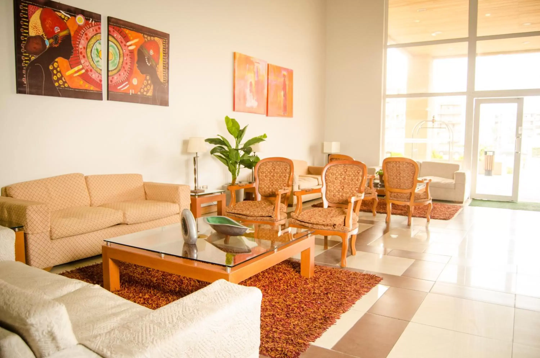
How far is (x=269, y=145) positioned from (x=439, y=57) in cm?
468

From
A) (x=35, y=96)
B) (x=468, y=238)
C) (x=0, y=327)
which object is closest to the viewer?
(x=0, y=327)

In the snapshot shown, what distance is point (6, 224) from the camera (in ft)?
11.9

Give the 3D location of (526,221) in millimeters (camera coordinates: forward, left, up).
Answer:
(6547, -4103, -685)

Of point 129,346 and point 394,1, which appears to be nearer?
point 129,346

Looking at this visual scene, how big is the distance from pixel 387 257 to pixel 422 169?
5.33m

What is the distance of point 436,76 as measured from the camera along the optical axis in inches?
376

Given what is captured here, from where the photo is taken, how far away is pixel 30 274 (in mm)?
2344

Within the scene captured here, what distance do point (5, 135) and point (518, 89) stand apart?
9218 mm

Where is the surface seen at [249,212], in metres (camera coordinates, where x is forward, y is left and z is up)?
(4.82, 0.25, -0.40)

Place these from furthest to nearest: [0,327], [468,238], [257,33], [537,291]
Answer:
[257,33]
[468,238]
[537,291]
[0,327]

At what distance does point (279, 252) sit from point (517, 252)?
319 centimetres

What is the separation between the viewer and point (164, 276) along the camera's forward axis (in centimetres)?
367

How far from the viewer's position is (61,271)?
382 cm

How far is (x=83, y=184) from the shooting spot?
465 cm

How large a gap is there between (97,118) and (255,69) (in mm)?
3532

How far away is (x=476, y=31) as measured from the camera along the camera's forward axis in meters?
9.02

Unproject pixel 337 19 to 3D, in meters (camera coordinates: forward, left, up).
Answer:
(10.41, -1.72, 4.05)

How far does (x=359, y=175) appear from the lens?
4.64 metres

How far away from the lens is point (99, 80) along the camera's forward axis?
497cm

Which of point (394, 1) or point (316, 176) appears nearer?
point (316, 176)

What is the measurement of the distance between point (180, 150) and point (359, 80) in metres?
5.77

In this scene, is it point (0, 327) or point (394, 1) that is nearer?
point (0, 327)
